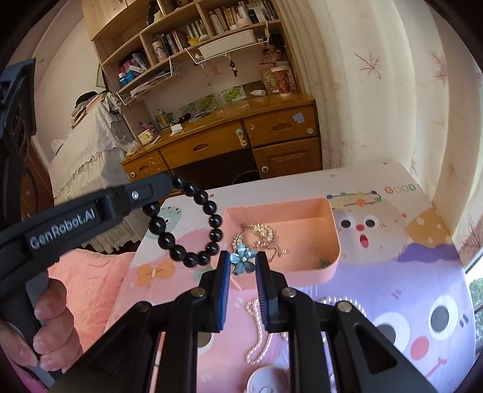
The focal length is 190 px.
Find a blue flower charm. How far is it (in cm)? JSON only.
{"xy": [238, 258], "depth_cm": 12.7}
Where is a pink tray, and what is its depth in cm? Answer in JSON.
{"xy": [304, 225], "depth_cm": 29.7}
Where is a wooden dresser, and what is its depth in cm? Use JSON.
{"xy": [274, 130], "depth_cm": 78.6}
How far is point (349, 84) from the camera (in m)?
0.277
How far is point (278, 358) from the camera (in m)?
0.163
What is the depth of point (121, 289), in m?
0.314
